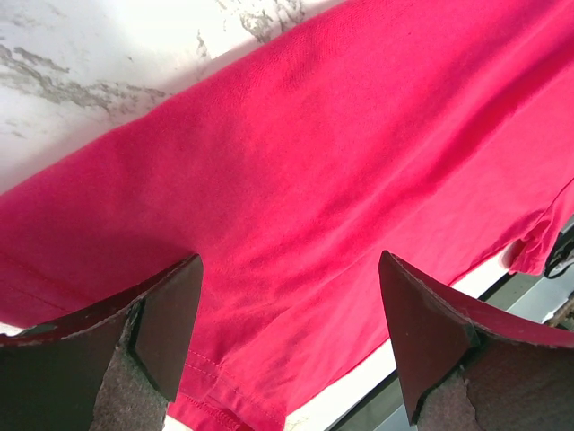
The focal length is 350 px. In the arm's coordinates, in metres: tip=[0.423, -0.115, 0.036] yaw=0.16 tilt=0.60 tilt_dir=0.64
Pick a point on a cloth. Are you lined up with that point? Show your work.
Cloth: pixel (399, 126)
Spot straight below the gripper: (266, 236)
Error right in the picture ~ 0.077 m
Error up in the picture ~ 0.037 m
Picture right, in the arm's axes = (cos(yaw), sin(yaw)) = (cos(0.16), sin(0.16)) = (0.987, 0.159)
Picture up, in the arm's axes = (-sin(yaw), cos(yaw)) = (-0.159, 0.987)
Move = error right * picture right + error up * picture up = 0.077 * (0.987, 0.159) + 0.037 * (-0.159, 0.987) = (0.070, 0.049) m
Target = tip + move = (0.423, -0.115) + (0.070, 0.049) = (0.493, -0.066) m
Length of the move = sqrt(0.070**2 + 0.049**2) = 0.085 m
Lined up (within 0.02 m)? 0.085 >= 0.02, so no
